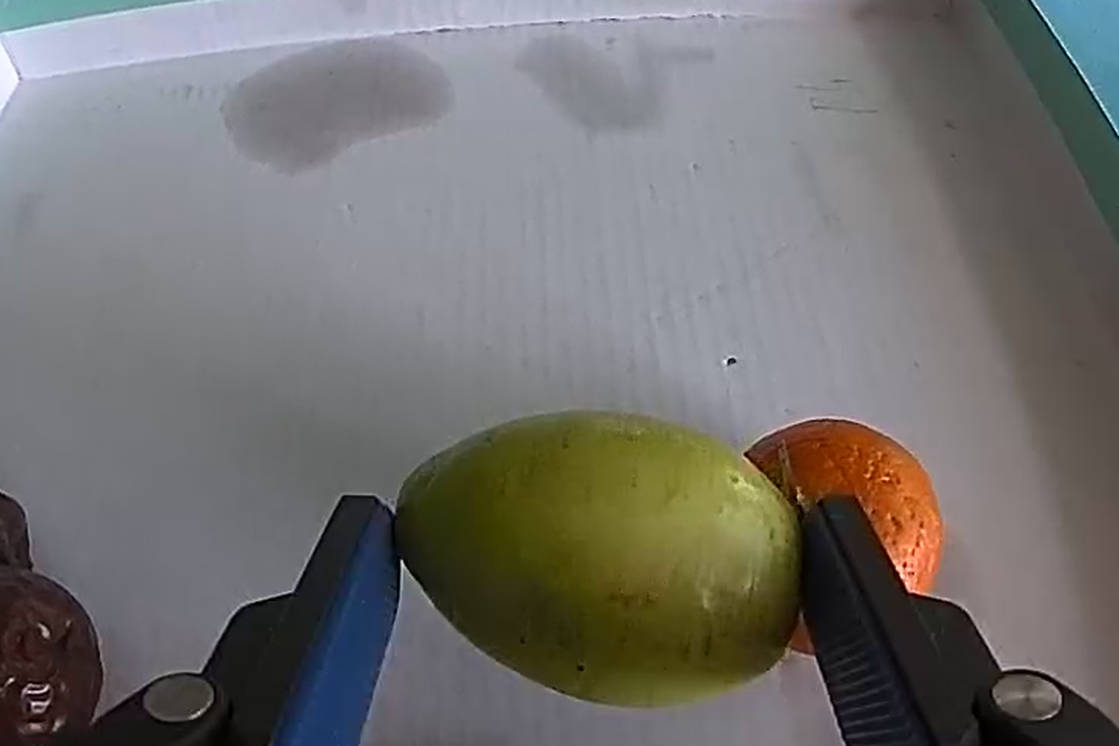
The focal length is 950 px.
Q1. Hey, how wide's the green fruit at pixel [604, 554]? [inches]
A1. 1.9 inches.

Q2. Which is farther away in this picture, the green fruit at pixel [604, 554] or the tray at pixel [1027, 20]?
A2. The tray.

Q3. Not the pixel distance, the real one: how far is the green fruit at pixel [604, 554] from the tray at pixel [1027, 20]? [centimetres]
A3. 18.3 centimetres.

